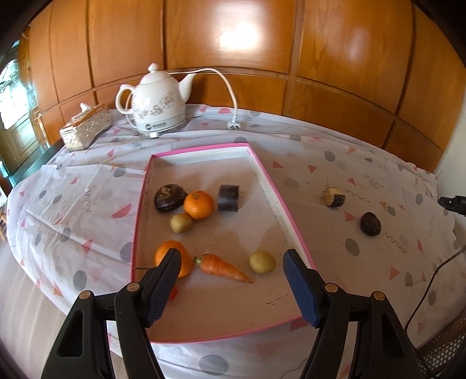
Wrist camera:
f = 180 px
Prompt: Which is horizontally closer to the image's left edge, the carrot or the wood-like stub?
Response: the carrot

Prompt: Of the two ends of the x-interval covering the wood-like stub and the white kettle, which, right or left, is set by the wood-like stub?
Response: right

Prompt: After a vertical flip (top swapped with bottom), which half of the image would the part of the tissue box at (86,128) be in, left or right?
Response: left

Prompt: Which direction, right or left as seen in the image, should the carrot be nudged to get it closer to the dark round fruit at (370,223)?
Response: right

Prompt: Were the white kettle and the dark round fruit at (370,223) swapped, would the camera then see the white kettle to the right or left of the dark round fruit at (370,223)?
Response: right

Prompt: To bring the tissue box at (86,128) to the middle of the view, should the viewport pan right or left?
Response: left

